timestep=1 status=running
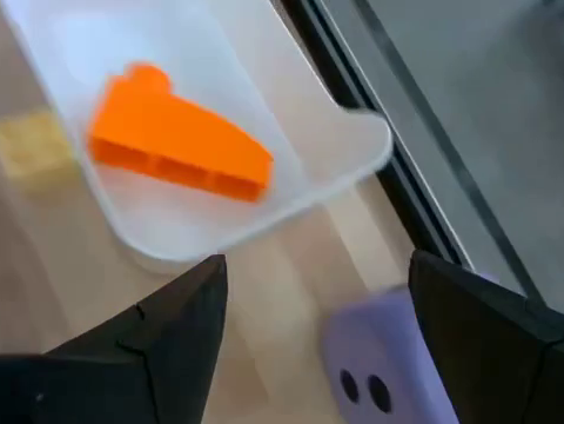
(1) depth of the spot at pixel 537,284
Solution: about 1.47 m
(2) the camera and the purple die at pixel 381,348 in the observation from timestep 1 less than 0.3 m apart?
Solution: yes
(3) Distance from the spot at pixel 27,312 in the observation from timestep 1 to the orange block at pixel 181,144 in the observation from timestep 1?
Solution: about 0.11 m
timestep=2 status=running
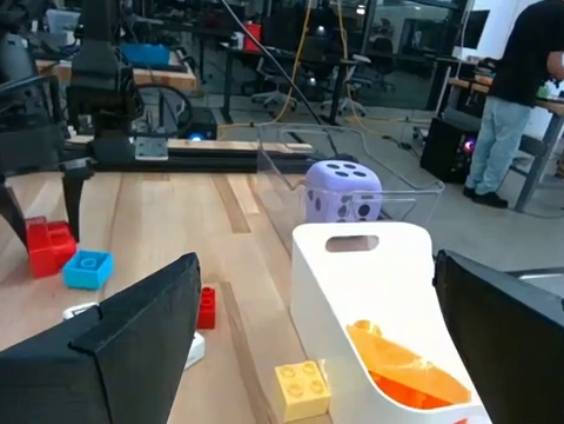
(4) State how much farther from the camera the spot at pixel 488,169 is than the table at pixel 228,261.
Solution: about 2.40 m
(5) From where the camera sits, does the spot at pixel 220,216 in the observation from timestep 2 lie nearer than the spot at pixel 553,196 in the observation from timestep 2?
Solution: yes
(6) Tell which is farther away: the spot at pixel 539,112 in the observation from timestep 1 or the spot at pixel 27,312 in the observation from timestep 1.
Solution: the spot at pixel 539,112 in the observation from timestep 1
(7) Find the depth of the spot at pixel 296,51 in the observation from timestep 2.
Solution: about 4.04 m
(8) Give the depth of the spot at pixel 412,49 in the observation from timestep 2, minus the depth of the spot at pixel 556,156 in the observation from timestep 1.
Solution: 2.67 m
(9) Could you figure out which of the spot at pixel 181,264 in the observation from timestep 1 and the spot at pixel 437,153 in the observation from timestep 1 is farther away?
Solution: the spot at pixel 437,153 in the observation from timestep 1
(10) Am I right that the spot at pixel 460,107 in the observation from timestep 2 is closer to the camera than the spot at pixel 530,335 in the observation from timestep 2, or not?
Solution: no
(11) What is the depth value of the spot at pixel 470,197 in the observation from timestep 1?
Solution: about 1.49 m
